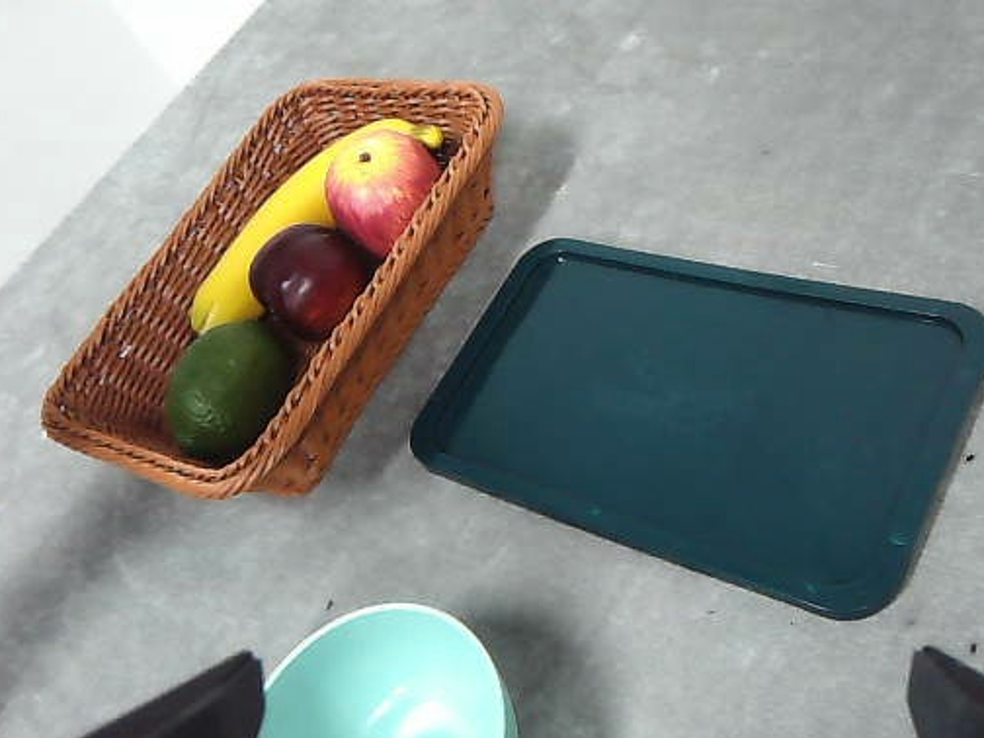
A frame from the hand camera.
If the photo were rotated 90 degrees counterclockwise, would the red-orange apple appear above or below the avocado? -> above
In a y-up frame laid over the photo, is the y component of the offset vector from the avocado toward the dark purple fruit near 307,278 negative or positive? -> positive
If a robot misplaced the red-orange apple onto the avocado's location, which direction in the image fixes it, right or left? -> right
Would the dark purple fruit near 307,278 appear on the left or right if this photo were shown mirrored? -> right
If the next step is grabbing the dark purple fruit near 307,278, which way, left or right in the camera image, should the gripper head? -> left
